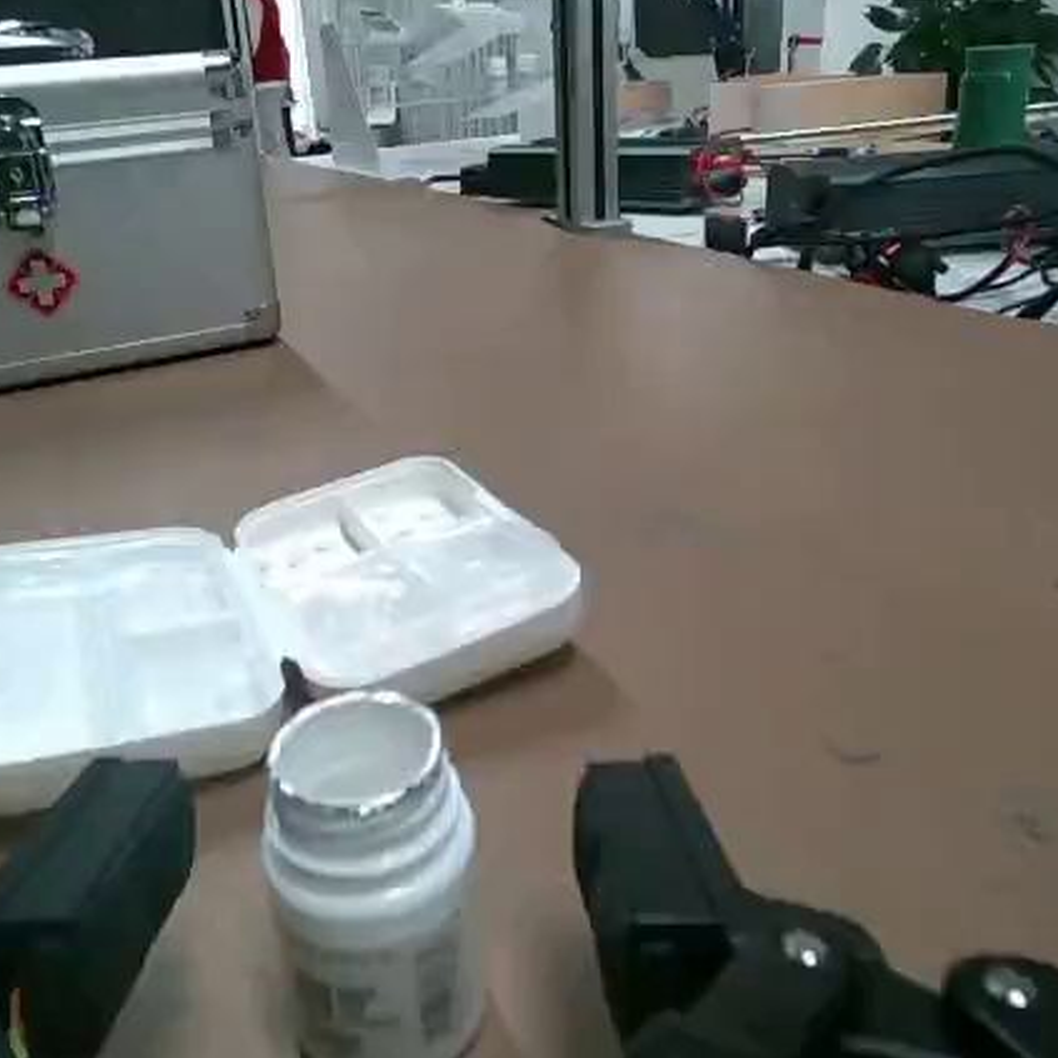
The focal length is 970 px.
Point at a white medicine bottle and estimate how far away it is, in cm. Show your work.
Position in the image: (371, 816)
Edges: (270, 888), (472, 875)
Apparent size = sqrt((472 - 270)^2 + (888 - 875)^2) = 202 px
True size: about 3.0 cm
Depth = focal length * true size / apparent size = 970 * 3.0 / 202 = 14.4 cm
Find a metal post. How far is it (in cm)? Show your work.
Position in the image: (581, 66)
Edges: (555, 50), (617, 49)
Apparent size = sqrt((617 - 555)^2 + (50 - 49)^2) = 62 px
True size: about 5.0 cm
Depth = focal length * true size / apparent size = 970 * 5.0 / 62 = 78.2 cm
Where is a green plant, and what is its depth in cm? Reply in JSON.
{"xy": [966, 16], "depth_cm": 327.2}
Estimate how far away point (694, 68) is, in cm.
503.8
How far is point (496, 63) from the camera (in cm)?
148.1
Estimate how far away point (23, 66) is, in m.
0.472
